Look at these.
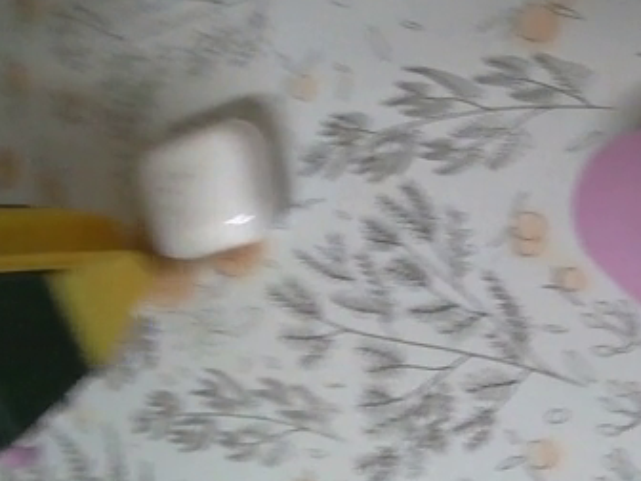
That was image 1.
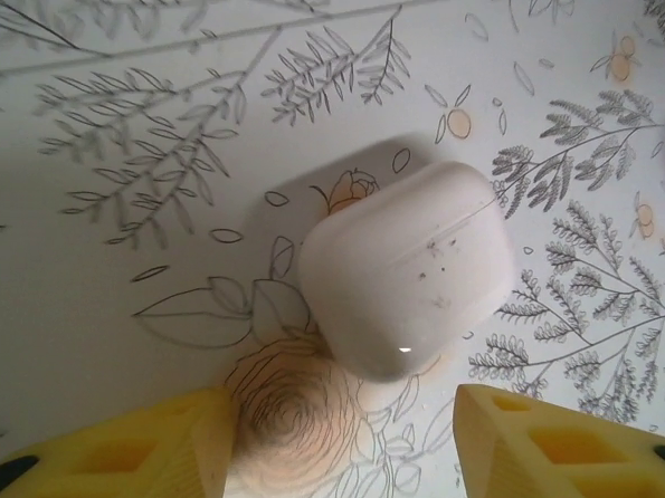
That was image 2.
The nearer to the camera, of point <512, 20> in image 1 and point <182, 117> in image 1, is point <512, 20> in image 1.
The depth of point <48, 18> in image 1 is 35.8 cm.
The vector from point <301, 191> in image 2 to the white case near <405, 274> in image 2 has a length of 3.5 cm.
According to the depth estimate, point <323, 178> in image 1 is 26.5 cm from the camera.
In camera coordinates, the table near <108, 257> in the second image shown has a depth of 9.3 cm.
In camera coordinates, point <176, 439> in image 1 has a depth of 31.8 cm.
